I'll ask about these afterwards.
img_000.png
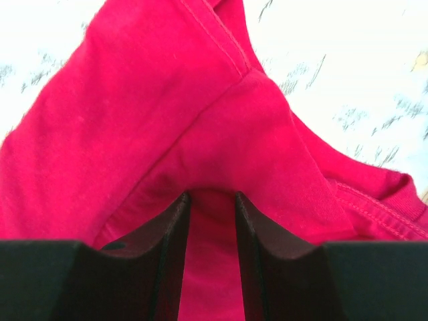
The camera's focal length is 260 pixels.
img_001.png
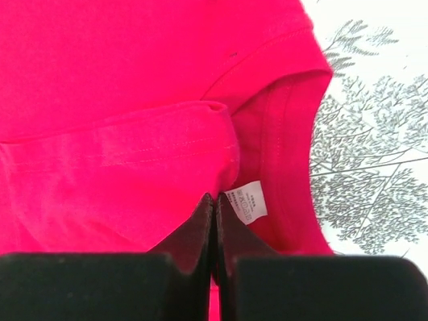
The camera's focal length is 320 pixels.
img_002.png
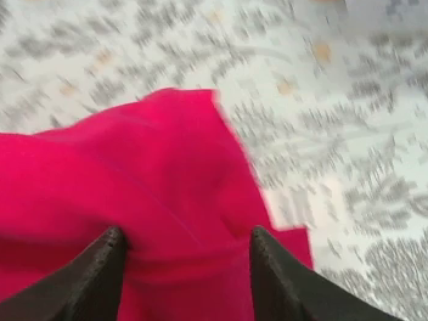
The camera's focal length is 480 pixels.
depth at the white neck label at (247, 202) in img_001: 18.8 cm
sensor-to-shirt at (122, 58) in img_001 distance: 18.0 cm
